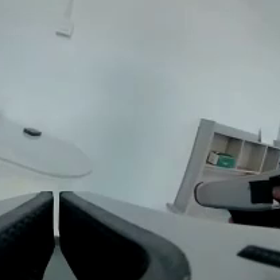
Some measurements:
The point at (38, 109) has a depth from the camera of 33.4 in.
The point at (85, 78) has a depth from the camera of 35.5 in.
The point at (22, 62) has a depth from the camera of 30.1 in.
